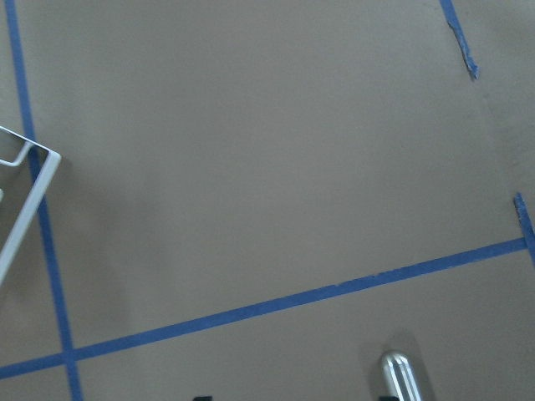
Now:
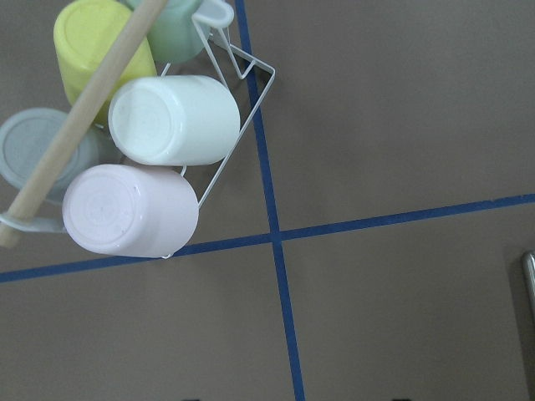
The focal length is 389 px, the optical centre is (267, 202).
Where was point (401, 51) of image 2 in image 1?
[212, 109]
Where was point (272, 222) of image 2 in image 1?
[65, 338]
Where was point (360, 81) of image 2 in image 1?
[164, 151]
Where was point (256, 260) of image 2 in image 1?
[46, 387]
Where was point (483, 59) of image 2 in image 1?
[315, 106]
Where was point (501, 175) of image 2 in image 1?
[349, 251]
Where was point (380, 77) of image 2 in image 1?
[188, 144]
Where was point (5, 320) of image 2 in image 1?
out of view
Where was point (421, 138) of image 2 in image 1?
[242, 213]
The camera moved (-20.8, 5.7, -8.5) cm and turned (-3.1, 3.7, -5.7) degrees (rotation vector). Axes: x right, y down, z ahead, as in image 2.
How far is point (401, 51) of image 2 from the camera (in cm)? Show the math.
Same point in image 1: (212, 109)
Lens distortion: small
With the camera's turn undone = (212, 109) rotated by (3.1, -3.7, 5.7) degrees = (196, 79)
Parallax in x = 196 - 401 = -205 px
Pixels from centre = 196 - 267 = -71 px
Depth = (focal length * move right - pixels from centre * move ahead) / parallax = (389 * (-20.8) - (-71) * (-8.5)) / (-205) = (-8091.2 - 603.5) / (-205) = -8694.7 / (-205) = 42.4 cm
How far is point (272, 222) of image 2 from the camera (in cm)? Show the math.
Same point in image 1: (65, 338)
Lens distortion: small
With the camera's turn undone = (65, 338) rotated by (3.1, -3.7, 5.7) degrees = (24, 297)
Parallax in x = 24 - 272 = -248 px
Pixels from centre = 24 - 267 = -243 px
Depth = (focal length * move right - pixels from centre * move ahead) / parallax = (389 * (-20.8) - (-243) * (-8.5)) / (-248) = (-8091.2 - 2065.5) / (-248) = -10156.7 / (-248) = 41.0 cm
